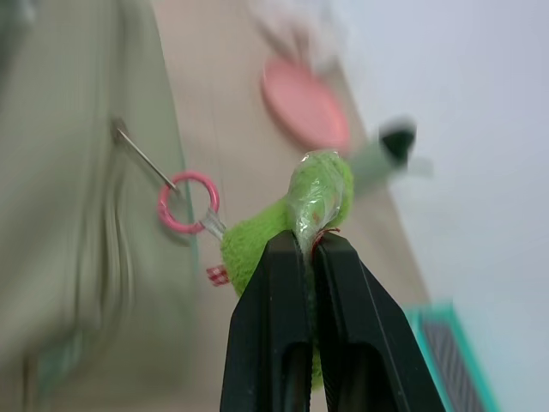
Out of point x=391, y=336 and point x=238, y=77, which one is the farther away?
A) point x=391, y=336 B) point x=238, y=77
Answer:
B
i need the depth for point x=237, y=265
A) 20.4 cm B) 5.5 cm C) 10.6 cm D) 2.9 cm
Answer:
C
how far apart point x=391, y=336 and point x=297, y=65
A) 61.5 cm B) 42.2 cm C) 89.4 cm
Answer:
A
If you stretched a string from point x=387, y=143 straight to point x=408, y=279, how long would it be?
A) 50.8 cm B) 111.4 cm C) 23.1 cm D) 244.7 cm
Answer:
C
Estimate how far from the lens point x=297, y=65 is.
A) 61.0 cm B) 39.6 cm
Answer:
A
